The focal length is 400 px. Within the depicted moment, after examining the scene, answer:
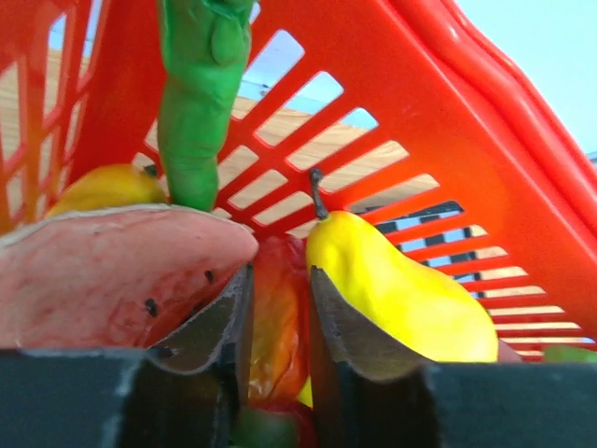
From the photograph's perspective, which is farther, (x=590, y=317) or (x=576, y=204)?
(x=590, y=317)

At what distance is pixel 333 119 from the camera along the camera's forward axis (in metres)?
0.128

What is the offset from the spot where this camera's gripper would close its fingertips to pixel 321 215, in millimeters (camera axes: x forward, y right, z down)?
(11, 15, -22)

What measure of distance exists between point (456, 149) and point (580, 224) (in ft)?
0.190

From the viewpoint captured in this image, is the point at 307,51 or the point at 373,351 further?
the point at 307,51

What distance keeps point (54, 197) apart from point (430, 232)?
151 millimetres

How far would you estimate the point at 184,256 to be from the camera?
148 mm

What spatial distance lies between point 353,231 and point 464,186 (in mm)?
41

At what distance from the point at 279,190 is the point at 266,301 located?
46mm

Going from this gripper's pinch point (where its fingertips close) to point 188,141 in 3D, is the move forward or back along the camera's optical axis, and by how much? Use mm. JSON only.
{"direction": "back", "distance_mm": 27}

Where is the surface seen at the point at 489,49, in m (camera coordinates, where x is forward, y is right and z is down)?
(0.108, 0.050, -0.046)

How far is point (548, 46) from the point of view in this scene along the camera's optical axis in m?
0.357

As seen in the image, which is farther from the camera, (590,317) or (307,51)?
(590,317)

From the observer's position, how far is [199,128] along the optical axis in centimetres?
11.7

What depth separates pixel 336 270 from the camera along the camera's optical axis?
14.8cm

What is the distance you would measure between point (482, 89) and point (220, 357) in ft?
0.316

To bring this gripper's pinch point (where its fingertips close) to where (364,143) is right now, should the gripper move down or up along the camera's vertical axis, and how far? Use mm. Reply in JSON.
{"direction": "up", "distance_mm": 45}

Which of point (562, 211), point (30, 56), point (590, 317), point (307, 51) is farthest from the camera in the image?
point (590, 317)

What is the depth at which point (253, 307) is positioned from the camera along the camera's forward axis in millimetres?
140

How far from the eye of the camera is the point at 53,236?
0.122 meters

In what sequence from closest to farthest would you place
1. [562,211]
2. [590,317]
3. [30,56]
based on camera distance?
[30,56] → [562,211] → [590,317]

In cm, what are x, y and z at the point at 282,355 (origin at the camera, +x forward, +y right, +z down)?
(13.8, -0.6, 4.5)

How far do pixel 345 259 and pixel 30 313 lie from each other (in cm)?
10.2

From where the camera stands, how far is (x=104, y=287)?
5.08 inches

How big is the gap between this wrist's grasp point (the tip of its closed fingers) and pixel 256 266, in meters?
0.018

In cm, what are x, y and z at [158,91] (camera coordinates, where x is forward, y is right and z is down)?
(12.8, -4.5, -4.3)

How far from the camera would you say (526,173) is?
0.124 m
